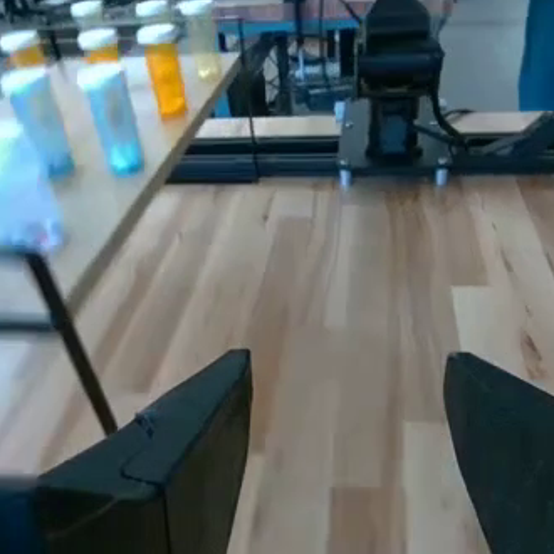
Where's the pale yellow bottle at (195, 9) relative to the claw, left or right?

Left.

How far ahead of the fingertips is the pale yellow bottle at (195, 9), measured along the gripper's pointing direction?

Around 16.1 in.

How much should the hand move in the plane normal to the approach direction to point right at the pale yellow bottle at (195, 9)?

4.2 in left, 4.6 in up.

